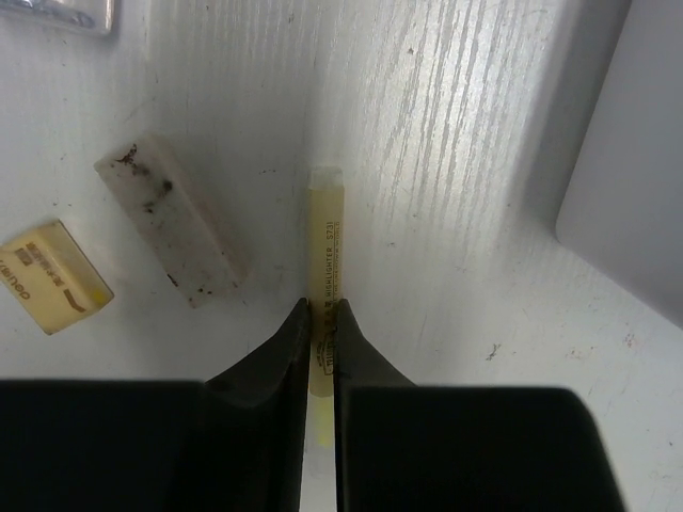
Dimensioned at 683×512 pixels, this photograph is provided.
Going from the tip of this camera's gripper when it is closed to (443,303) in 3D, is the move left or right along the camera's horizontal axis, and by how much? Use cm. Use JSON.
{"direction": "right", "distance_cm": 4.2}

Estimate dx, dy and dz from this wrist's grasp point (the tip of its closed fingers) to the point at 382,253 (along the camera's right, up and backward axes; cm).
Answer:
(2.0, 2.0, 0.7)

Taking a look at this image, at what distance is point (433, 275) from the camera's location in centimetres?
14.5

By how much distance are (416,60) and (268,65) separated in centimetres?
4.3

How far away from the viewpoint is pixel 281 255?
14.2 centimetres

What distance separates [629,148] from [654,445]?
0.136 m

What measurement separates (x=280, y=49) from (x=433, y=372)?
0.123m

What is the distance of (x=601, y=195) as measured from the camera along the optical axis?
115 mm

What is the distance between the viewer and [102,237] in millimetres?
140

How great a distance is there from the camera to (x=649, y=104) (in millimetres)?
102

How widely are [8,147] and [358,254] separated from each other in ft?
0.381

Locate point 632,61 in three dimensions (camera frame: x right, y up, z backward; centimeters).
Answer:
(7.7, 5.4, -11.0)

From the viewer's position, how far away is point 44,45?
12.0 centimetres

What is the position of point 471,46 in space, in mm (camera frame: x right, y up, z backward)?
(37, 63, -120)

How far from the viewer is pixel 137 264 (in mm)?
144

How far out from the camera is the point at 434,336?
6.06 inches

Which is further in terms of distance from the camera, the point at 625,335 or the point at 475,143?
the point at 625,335

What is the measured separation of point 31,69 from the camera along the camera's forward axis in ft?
0.401

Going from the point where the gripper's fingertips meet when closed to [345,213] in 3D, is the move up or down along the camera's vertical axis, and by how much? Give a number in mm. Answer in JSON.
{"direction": "up", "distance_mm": 32}

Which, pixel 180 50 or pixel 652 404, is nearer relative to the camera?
pixel 180 50

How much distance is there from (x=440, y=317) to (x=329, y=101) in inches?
3.26

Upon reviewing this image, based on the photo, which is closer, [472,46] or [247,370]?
[247,370]

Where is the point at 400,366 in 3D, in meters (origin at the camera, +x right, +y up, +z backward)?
(0.022, -0.039, -0.159)

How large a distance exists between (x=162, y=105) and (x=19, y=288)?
2.99 inches

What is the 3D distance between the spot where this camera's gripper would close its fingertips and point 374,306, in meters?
0.018

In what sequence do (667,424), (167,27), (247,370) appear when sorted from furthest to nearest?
1. (667,424)
2. (167,27)
3. (247,370)

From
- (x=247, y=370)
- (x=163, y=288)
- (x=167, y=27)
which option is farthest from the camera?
(x=163, y=288)
